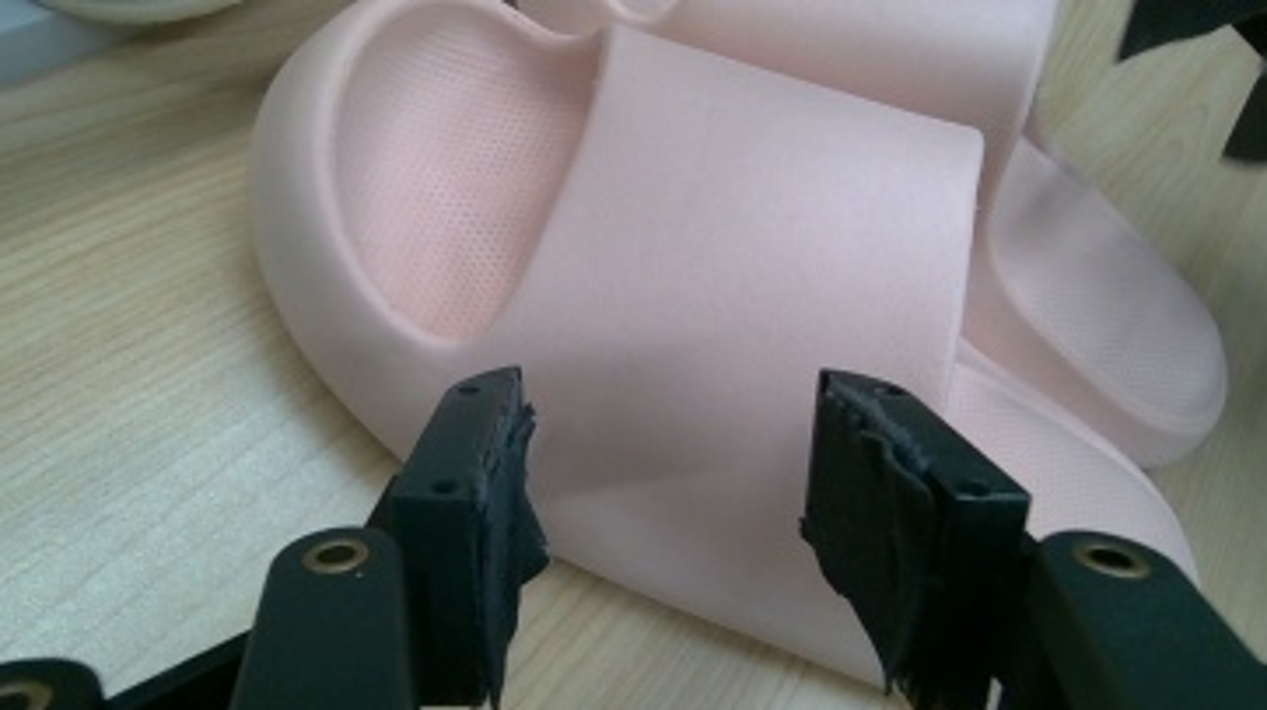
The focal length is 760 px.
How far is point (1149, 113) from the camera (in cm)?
35.4
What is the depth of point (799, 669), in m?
0.178
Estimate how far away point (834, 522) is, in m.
0.101
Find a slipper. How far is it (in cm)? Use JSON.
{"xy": [680, 239], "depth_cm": 14.6}
